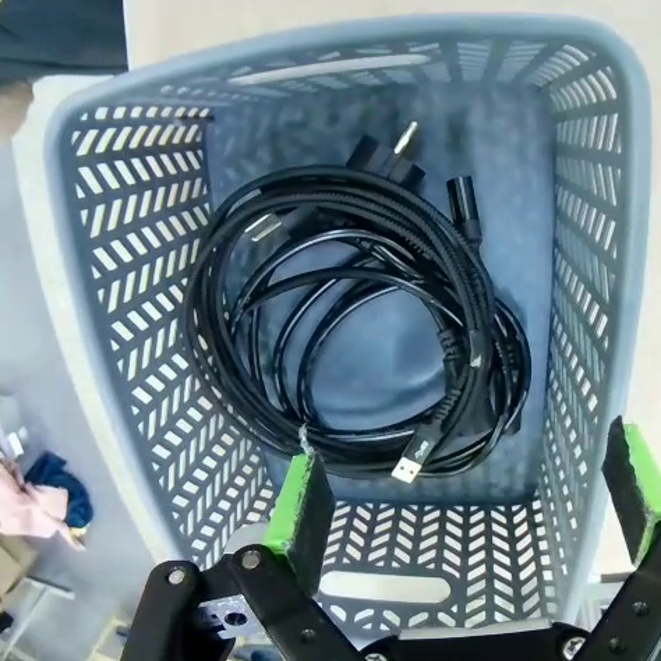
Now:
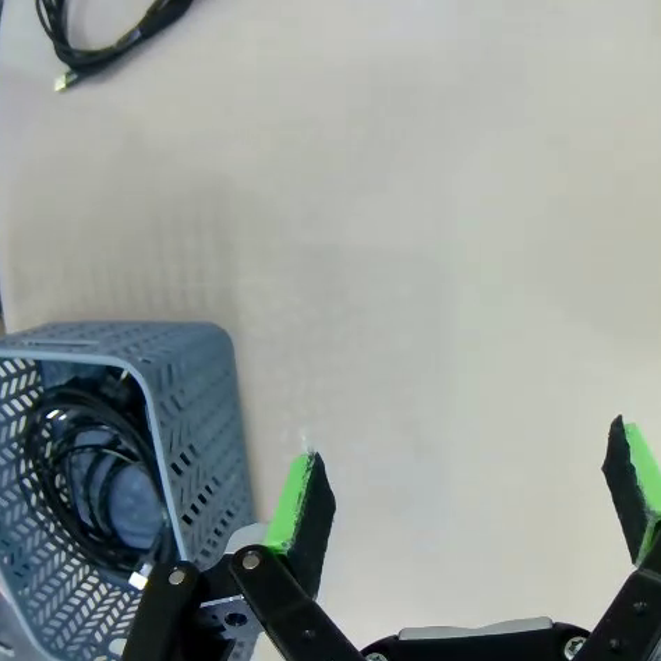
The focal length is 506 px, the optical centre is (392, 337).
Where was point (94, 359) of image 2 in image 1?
[532, 12]
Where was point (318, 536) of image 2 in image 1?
on the gripper
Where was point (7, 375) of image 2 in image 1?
[165, 176]
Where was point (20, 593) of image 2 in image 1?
[183, 532]
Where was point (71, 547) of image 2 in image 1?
[244, 448]
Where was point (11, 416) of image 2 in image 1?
[169, 242]
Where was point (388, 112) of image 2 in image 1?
out of view
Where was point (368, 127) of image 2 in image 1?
out of view
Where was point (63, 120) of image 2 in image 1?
out of view
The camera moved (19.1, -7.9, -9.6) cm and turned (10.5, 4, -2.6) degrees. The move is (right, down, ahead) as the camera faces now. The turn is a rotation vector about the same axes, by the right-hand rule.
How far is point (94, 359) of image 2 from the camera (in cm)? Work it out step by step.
In image 1: (532, 12)
Lens distortion: too large to triangulate
Estimated depth ≈ 23.3 cm
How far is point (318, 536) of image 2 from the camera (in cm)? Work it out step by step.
In image 1: it moves with the camera, so can't triangulate
Estimated depth ≈ 12.0 cm
